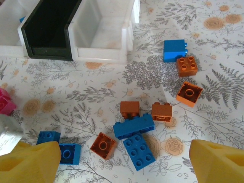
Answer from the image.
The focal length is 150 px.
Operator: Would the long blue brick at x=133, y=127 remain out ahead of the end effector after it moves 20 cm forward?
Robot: No.
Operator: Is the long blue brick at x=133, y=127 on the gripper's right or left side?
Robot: Right.
